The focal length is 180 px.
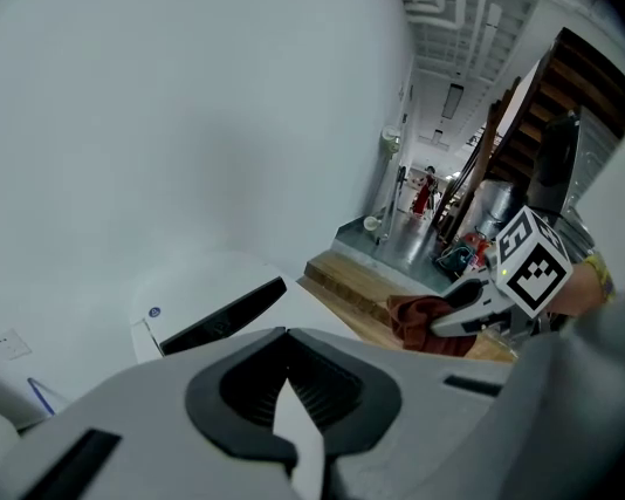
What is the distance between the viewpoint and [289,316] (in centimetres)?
37.3

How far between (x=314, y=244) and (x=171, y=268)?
86.6 cm

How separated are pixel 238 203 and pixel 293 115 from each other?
1.099 feet

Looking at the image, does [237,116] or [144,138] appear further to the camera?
[237,116]

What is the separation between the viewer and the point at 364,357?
0.074 metres

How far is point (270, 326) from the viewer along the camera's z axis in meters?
0.333

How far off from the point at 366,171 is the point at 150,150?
148.7 cm

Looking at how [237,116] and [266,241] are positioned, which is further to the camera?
[266,241]

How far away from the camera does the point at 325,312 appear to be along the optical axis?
0.435 metres

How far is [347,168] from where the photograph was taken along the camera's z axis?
3.384 ft

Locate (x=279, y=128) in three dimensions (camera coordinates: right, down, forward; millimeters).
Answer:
(-91, -366, 457)

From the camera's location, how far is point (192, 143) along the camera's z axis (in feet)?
0.911

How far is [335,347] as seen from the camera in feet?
0.276

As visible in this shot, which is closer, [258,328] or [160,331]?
[160,331]

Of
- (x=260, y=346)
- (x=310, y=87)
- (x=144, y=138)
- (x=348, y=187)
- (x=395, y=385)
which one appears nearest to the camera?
(x=395, y=385)

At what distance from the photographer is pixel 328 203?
1016 mm

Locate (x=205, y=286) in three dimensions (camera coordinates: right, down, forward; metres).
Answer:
(-0.215, 0.076, 0.314)

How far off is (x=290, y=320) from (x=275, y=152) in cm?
47.8

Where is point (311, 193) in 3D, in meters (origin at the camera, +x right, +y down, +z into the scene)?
(0.001, -0.263, 0.805)

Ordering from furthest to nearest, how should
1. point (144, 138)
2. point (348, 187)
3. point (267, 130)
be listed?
point (348, 187), point (267, 130), point (144, 138)

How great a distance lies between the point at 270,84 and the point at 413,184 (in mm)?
4642

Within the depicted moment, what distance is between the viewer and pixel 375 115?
41.91 inches

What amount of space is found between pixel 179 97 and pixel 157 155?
0.120 metres
